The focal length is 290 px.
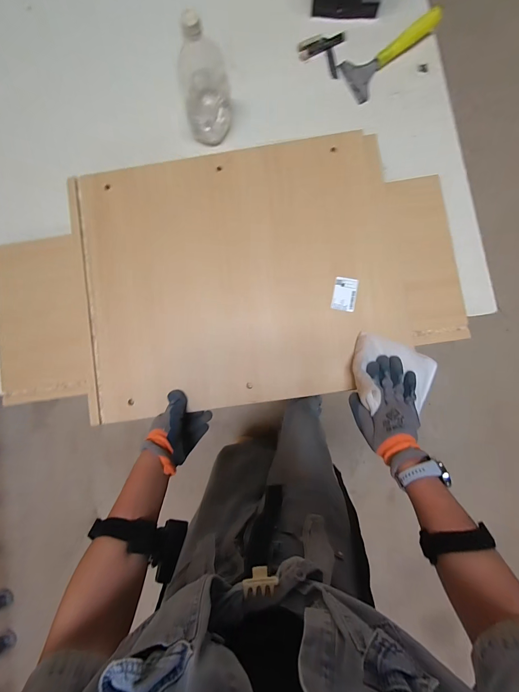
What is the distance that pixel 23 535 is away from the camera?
1.330 meters

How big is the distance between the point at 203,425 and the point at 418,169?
681 mm

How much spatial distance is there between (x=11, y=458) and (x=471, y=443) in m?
2.404

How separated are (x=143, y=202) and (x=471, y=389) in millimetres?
1933

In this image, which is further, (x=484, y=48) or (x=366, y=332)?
(x=484, y=48)

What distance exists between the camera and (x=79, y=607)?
30.0 cm

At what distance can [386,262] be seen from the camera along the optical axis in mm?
555

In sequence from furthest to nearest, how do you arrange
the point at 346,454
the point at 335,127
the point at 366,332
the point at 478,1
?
the point at 478,1
the point at 346,454
the point at 335,127
the point at 366,332

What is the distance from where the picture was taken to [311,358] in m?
0.532

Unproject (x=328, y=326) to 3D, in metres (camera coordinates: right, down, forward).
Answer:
(0.125, -0.035, 0.532)

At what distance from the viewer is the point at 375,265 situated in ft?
1.806

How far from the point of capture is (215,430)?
1291mm

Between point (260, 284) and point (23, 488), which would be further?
point (23, 488)

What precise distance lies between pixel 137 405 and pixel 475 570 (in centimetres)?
53.2

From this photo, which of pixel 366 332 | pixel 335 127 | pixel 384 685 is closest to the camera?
pixel 384 685

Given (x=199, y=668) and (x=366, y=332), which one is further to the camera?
(x=366, y=332)

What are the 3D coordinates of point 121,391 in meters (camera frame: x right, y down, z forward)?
(-0.257, 0.085, 0.549)

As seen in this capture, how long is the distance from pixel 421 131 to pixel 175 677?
2.841 ft

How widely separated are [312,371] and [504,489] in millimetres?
1864

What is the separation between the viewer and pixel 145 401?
0.545 metres

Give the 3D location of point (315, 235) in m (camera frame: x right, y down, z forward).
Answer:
(0.103, -0.204, 0.543)

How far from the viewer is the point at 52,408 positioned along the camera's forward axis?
47.97 inches

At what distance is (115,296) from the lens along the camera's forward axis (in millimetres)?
567
